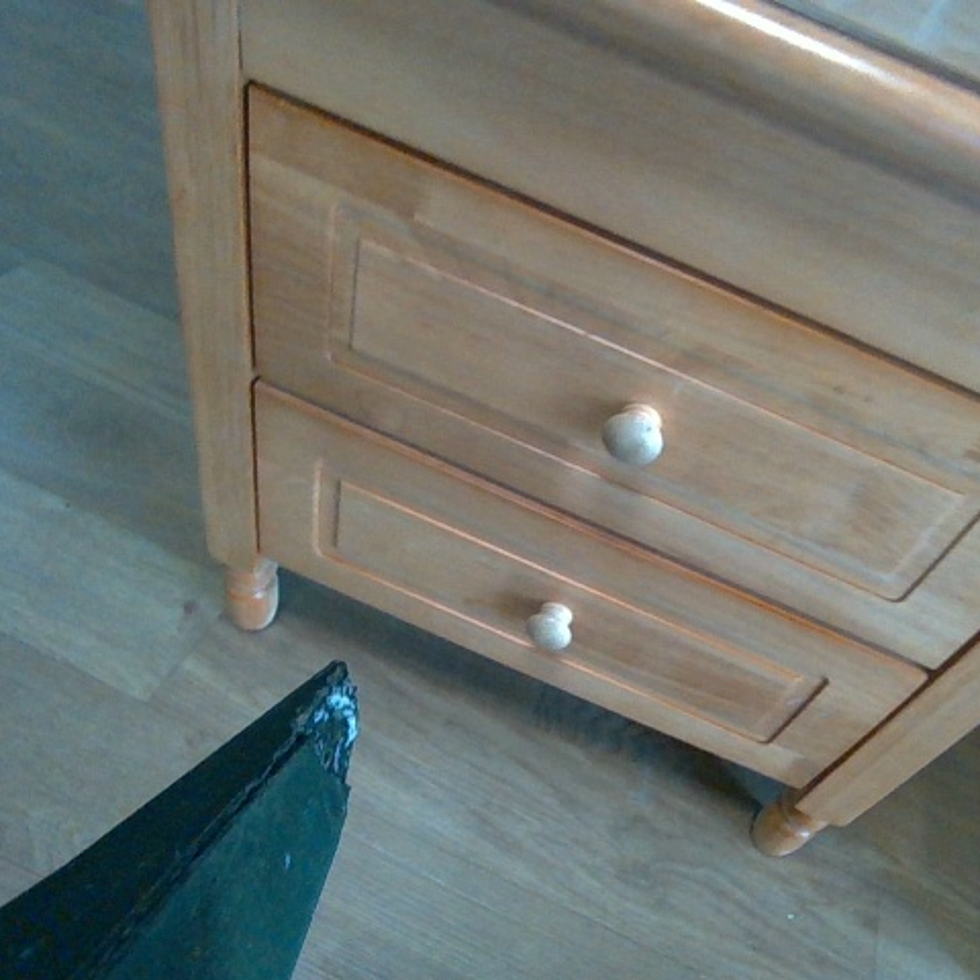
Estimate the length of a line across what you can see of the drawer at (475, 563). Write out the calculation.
Physical size ≈ 36.7 cm
Edges: (259, 469), (862, 732)
Size in pixels = √((862 − 259)² + (732 − 469)²) = 658 px
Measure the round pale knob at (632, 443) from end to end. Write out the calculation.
Physical size ≈ 2.5 cm
Edges: (632, 405), (632, 464)
Size in pixels = 464 − 405 = 59 px
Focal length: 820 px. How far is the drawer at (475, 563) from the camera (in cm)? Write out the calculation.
Distance from the camera = focal length × physical size ÷ size in pixels = 820 × 36.7 ÷ 658 = 45.7 cm
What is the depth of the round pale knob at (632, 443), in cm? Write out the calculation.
Distance from the camera = focal length × physical size ÷ size in pixels = 820 × 2.5 ÷ 59 = 34.7 cm
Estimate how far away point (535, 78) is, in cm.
26.5
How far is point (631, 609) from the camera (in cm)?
43.7
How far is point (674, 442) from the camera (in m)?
0.354
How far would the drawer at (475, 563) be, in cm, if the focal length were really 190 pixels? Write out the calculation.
Distance from the camera = focal length × physical size ÷ size in pixels = 190 × 36.7 ÷ 658 = 10.6 cm
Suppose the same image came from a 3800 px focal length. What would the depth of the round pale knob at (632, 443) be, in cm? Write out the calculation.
Distance from the camera = focal length × physical size ÷ size in pixels = 3800 × 2.5 ÷ 59 = 161.0 cm
